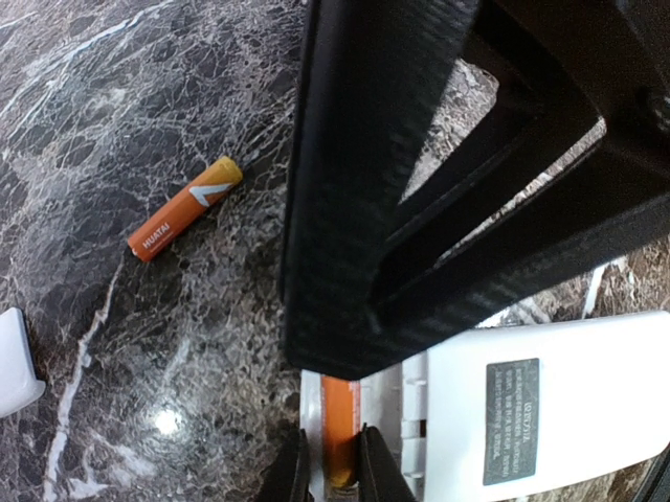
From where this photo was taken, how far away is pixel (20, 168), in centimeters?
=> 11.4 cm
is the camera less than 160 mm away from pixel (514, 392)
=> Yes
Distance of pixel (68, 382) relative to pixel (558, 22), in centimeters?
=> 15.4 cm
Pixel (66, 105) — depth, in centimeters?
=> 12.1 cm
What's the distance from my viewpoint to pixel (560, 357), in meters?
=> 0.086 m
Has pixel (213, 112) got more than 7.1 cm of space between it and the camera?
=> Yes
